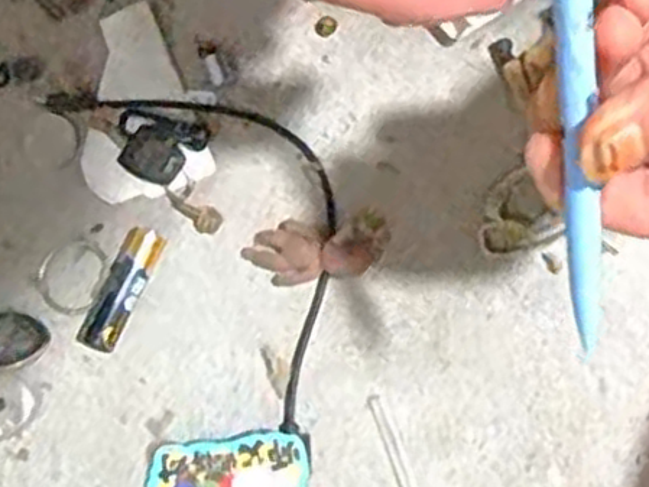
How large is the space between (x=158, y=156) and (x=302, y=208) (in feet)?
0.20

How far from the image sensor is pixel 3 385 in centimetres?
36.2

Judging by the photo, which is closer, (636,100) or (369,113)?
(636,100)

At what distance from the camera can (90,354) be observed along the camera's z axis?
1.213 feet

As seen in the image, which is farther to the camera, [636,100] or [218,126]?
[218,126]

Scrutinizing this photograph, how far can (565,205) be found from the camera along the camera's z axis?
225 millimetres

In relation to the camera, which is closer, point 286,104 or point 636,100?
point 636,100

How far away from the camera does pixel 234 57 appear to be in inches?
15.21

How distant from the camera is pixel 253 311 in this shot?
373 mm

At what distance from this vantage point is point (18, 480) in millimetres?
365

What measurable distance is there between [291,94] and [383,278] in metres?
0.09

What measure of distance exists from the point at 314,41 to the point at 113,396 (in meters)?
0.17

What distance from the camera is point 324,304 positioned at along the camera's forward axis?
0.37m

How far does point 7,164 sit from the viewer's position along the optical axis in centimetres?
37.8

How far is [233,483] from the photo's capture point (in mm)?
356

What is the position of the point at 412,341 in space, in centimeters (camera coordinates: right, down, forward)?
(3.5, 3.8, 37.2)

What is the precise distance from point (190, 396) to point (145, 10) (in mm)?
159

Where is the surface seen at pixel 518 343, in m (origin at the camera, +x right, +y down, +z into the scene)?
(0.076, 0.039, 0.372)

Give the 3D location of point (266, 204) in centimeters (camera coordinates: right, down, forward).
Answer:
(-2.4, -1.6, 37.8)

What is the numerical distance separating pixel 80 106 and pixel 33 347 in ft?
0.32

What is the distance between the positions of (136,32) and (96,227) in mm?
83
